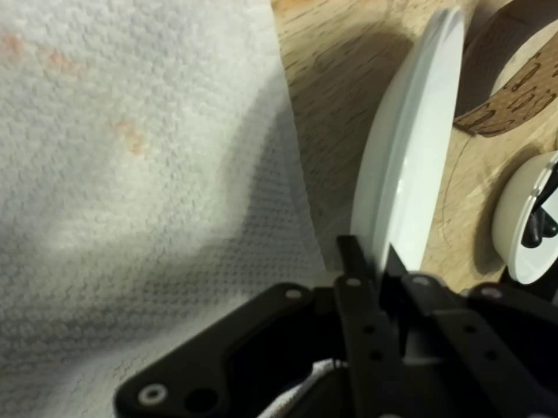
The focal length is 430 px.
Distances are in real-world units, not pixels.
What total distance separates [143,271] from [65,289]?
0.028 m

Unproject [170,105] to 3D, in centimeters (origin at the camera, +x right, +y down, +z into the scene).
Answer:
(-3.9, -3.7, 15.3)

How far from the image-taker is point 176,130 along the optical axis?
15.8 cm

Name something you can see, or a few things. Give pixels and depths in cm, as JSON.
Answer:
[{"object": "plate", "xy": [406, 157], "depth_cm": 14.8}]

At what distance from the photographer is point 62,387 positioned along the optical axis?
0.536 ft

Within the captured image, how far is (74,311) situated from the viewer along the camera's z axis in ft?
0.513

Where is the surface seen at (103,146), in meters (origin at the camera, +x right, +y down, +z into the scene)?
(-0.058, -0.021, 0.144)

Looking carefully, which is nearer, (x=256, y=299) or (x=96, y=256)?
(x=256, y=299)

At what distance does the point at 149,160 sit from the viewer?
6.14 inches

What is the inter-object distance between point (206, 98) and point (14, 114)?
0.063 metres

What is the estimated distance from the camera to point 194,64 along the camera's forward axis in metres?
0.154

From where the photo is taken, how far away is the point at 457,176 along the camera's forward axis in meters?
0.325

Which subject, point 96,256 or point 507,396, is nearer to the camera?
point 507,396

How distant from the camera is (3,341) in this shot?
143 mm

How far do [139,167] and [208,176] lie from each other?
2.9 centimetres

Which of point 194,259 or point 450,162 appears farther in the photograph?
point 450,162

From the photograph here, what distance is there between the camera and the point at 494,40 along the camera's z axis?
24.6cm

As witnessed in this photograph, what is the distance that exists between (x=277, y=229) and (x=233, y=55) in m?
0.086
